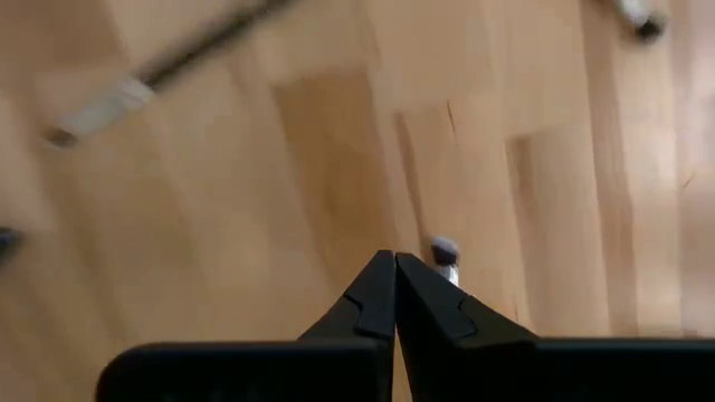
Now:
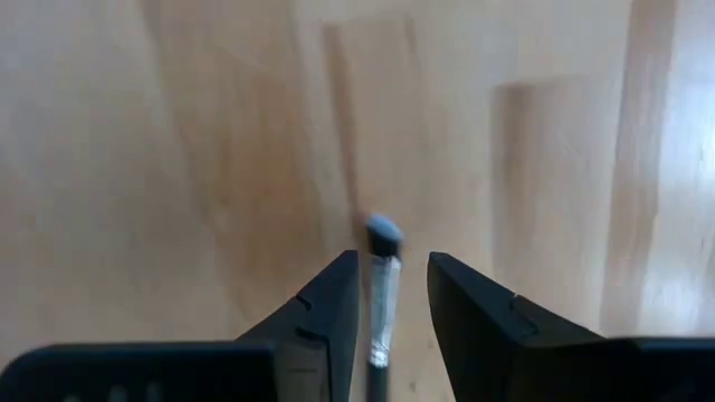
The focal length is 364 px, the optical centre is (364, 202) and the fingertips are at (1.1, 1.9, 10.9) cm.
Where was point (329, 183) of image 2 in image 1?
[403, 217]
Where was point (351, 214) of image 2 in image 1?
[420, 236]
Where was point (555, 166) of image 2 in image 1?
[556, 187]
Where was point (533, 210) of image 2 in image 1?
[544, 219]
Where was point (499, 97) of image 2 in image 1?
[512, 142]
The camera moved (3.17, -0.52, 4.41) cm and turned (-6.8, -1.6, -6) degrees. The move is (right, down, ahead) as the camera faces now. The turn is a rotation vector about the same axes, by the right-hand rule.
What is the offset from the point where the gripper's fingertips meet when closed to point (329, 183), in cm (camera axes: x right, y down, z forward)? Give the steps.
Same point in image 1: (403, 217)
Lens distortion: small
Without the rotation = (403, 217) rotated by (6.8, 1.6, 6) degrees = (414, 178)
Disparity in x = 414 - 329 = 85 px
Pixels from centre = 414 - 364 = 50 px
Depth = (focal length × move right - pixels from centre × move ahead) / disparity = (364 × 3.17 - 50 × 4.41) / 85 = (1153.88 - 220.5) / 85 = 933.38 / 85 = 11.0 cm
Right of the camera = (x - centre x) × depth / focal length = (329 - 364) × 11.0 / 364 = -1.1 cm
Down from the camera = (y - centre y) × depth / focal length = (183 - 202) × 11.0 / 364 = -0.6 cm
Offset = (right, down, depth) - fingertips = (-1.1, -0.6, 11.0) - (1.1, 1.9, 10.9) = (-2.2, -2.5, 0.1) cm
Between the fingers? no
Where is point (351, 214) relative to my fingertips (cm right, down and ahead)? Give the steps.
Same point in image 1: (420, 236)
Lens distortion: small
Without the rotation = (420, 236) rotated by (6.8, 1.6, 6) degrees = (429, 199)
Disparity in x = 429 - 351 = 78 px
Pixels from centre = 429 - 364 = 65 px
Depth = (focal length × move right - pixels from centre × move ahead) / disparity = (364 × 3.17 - 65 × 4.41) / 78 = (1153.88 - 286.65) / 78 = 867.23 / 78 = 11.1 cm
Right of the camera = (x - centre x) × depth / focal length = (351 - 364) × 11.1 / 364 = -0.4 cm
Down from the camera = (y - centre y) × depth / focal length = (214 - 202) × 11.1 / 364 = 0.4 cm
Offset = (right, down, depth) - fingertips = (-0.4, 0.4, 11.1) - (1.1, 1.9, 10.9) = (-1.5, -1.5, 0.2) cm
Between the fingers? maybe
